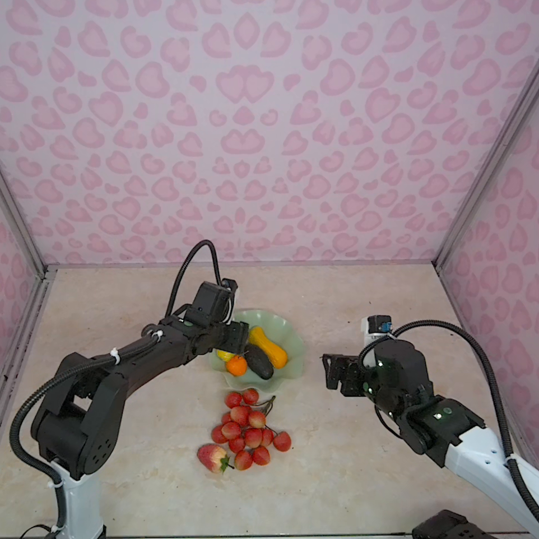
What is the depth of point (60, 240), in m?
1.203
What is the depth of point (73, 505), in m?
0.568
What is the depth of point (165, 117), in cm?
94.5
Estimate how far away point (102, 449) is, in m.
0.524
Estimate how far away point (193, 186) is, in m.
1.075
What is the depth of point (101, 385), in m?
0.508
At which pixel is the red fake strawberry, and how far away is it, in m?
(215, 458), 0.834 m
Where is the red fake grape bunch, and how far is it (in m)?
(244, 428), 0.867 m
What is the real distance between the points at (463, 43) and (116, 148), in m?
0.760
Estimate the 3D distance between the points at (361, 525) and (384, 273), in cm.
69.2
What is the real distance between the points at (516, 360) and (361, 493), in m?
0.500
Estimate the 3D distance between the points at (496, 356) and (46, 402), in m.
1.046
